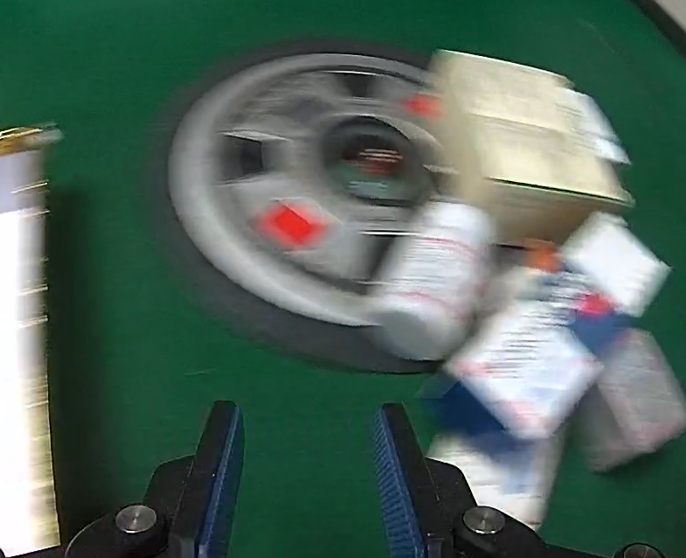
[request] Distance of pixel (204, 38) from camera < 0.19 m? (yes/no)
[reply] no
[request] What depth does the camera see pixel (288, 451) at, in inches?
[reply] about 7.5 in
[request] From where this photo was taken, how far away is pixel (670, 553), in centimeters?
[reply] about 18.7 cm
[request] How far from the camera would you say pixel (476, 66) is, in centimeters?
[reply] about 26.8 cm
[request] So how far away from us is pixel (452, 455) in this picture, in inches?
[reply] about 7.2 in
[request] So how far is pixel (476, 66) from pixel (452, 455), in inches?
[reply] about 7.8 in
